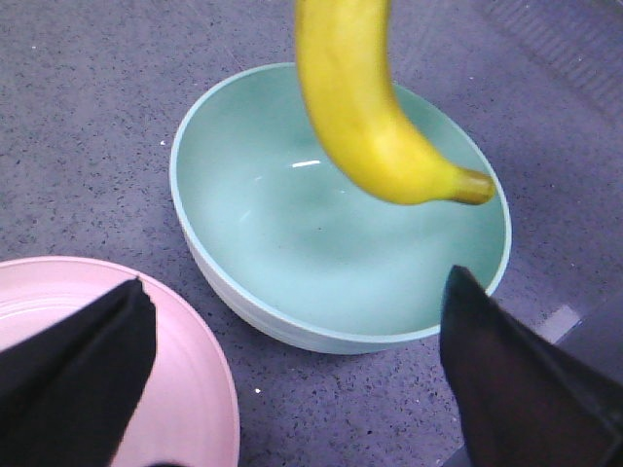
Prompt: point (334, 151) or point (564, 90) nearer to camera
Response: Point (334, 151)

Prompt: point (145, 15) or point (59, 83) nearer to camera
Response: Point (59, 83)

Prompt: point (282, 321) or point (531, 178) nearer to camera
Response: Point (282, 321)

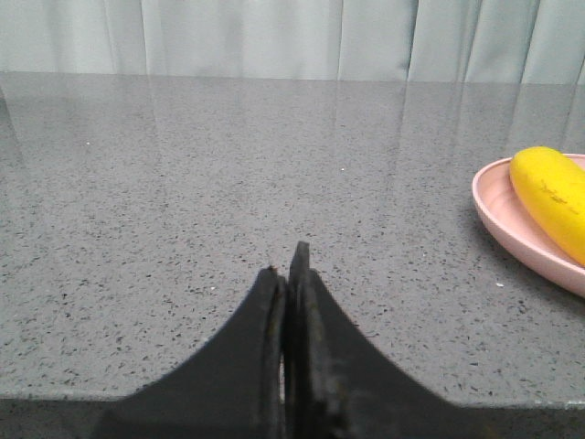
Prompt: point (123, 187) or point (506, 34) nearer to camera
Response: Point (123, 187)

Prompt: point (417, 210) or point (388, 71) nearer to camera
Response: Point (417, 210)

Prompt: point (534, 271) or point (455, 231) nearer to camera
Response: Point (534, 271)

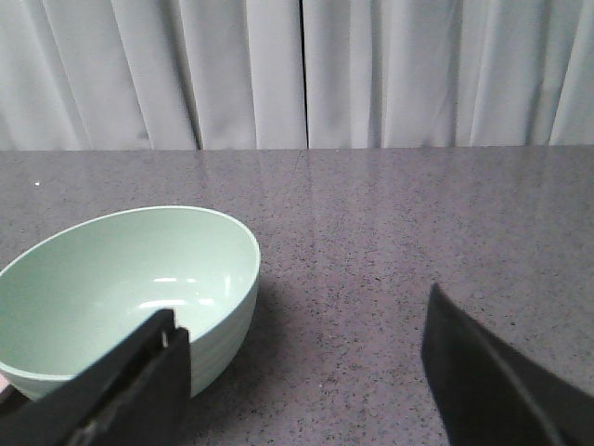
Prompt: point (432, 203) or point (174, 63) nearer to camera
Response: Point (432, 203)

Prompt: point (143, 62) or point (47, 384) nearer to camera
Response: Point (47, 384)

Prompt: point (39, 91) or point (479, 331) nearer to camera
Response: Point (479, 331)

